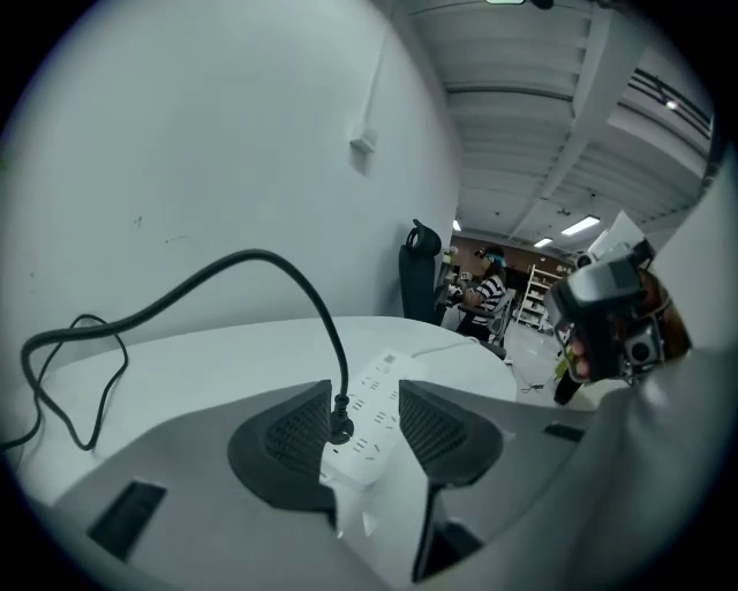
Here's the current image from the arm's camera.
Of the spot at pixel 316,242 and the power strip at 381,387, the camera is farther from the spot at pixel 316,242.
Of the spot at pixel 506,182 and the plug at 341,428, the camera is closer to the plug at 341,428.
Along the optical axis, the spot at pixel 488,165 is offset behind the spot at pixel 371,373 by 65 inches.
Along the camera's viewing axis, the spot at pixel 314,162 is 15 inches out.
